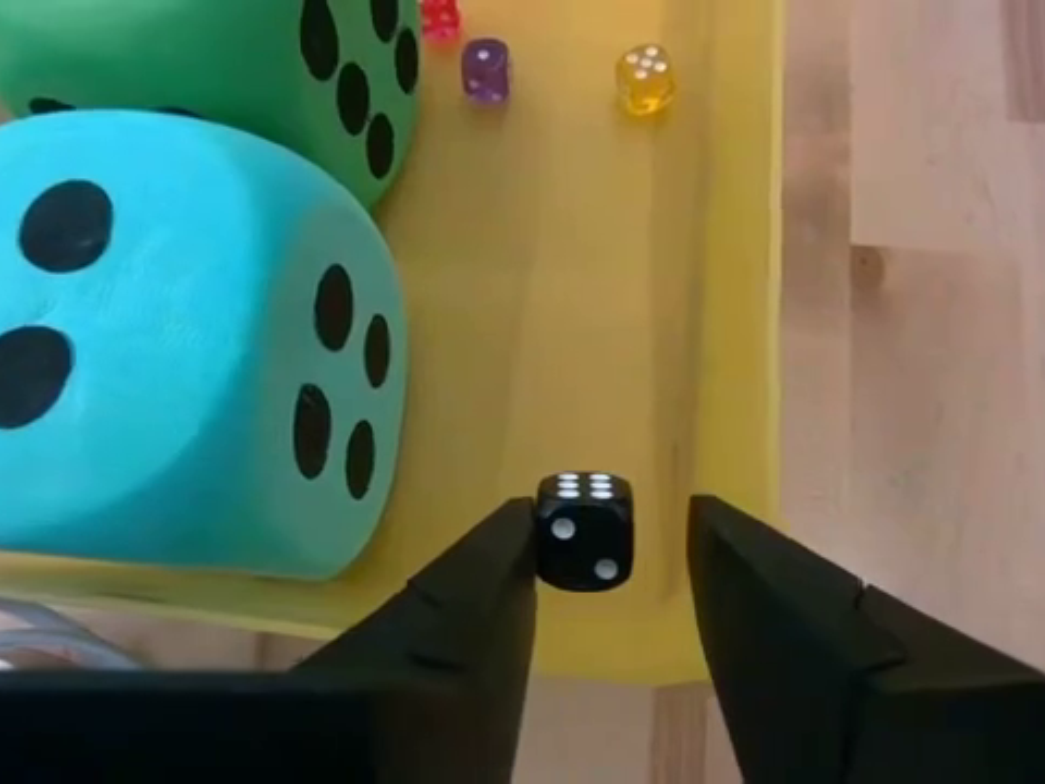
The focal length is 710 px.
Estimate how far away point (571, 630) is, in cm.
16.4
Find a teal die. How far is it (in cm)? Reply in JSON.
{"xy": [127, 314], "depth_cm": 10.9}
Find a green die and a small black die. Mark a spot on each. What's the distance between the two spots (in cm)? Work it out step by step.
Green die: at (292, 68), depth ≈ 14.6 cm
Small black die: at (582, 497), depth ≈ 10.0 cm
Difference in the image plane ≈ 10.1 cm
Depth difference = 14.6 - 10.0 = 4.6 cm
Straight-line distance = √(difference in the image plane² + depth difference²) = √(10.1² + 4.6²) = 11.1 cm
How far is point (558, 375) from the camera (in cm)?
18.5
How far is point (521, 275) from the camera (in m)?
0.195
